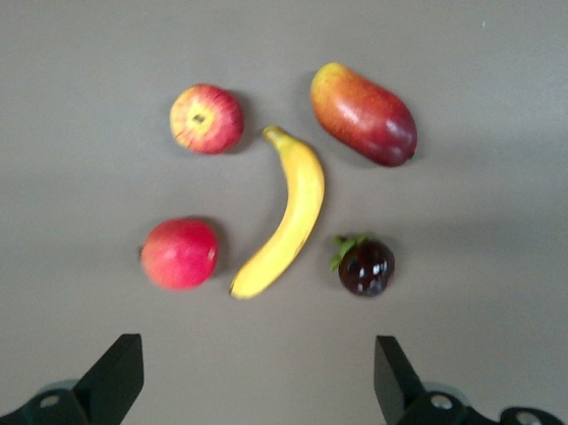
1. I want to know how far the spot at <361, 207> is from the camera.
17.0 in
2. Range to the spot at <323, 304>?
18.0 in
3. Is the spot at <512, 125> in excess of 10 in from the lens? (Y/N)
Y
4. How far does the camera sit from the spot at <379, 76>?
16.0 in
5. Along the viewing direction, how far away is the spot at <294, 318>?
18.4 in
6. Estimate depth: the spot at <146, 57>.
17.0 in
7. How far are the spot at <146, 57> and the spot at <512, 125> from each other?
15.6 in
